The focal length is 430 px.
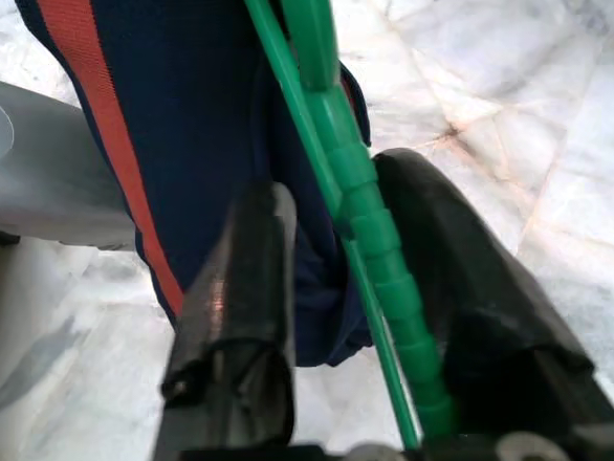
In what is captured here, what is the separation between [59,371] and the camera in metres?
0.836

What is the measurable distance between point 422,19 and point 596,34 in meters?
0.414

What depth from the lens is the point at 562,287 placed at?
796mm

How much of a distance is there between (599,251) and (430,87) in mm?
508

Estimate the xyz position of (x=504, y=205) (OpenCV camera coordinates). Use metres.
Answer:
(0.405, -0.051, 0.873)

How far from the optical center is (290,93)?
0.069m

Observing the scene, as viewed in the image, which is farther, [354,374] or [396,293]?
[354,374]

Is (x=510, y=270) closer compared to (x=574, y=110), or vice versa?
(x=510, y=270)

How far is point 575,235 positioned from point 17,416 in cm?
115.3

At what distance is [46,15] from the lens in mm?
111

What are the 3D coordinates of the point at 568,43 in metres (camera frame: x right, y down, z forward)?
(0.633, -0.454, 1.027)

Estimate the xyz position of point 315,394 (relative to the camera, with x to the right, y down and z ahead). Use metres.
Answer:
(0.015, 0.293, 0.757)

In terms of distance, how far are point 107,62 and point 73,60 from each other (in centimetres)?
1.2

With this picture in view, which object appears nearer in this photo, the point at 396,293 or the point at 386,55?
the point at 396,293

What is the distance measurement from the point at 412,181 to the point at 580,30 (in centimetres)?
125.8

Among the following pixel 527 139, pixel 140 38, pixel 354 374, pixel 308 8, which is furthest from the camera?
pixel 527 139

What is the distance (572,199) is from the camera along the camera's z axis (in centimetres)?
86.6

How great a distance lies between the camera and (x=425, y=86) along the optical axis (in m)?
1.017

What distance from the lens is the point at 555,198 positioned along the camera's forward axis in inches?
34.28

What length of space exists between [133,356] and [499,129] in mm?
917

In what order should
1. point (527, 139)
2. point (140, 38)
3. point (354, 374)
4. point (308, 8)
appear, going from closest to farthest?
point (308, 8)
point (140, 38)
point (354, 374)
point (527, 139)

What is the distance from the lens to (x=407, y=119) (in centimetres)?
98.2

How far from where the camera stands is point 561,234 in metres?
0.839
